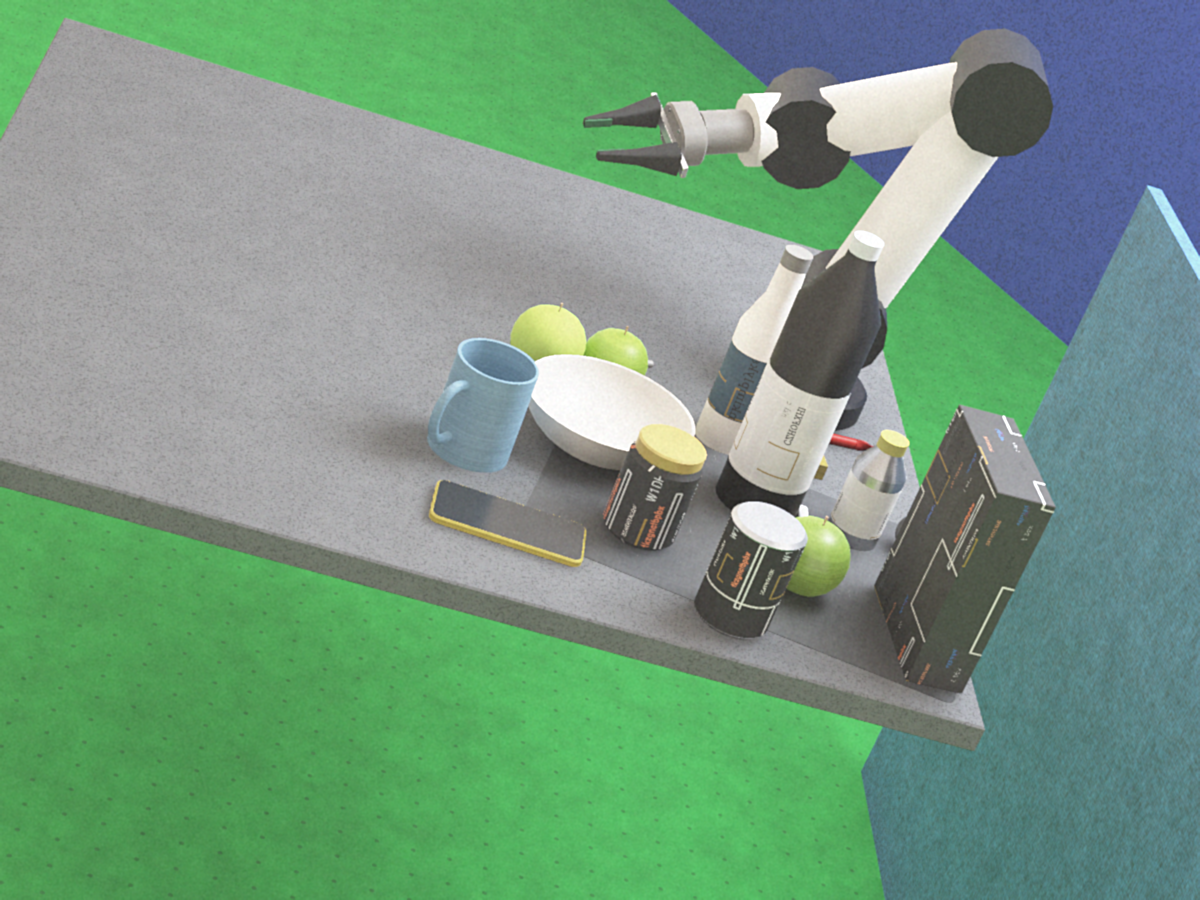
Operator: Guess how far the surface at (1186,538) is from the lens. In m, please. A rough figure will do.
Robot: 2.7
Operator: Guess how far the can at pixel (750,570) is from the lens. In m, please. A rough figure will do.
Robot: 2.2
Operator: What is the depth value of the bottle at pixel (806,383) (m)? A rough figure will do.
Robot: 2.3
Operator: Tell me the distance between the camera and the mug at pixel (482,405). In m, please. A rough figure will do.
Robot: 2.3
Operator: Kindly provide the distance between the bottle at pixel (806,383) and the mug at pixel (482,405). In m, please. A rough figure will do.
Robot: 0.3
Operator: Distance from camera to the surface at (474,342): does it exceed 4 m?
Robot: no
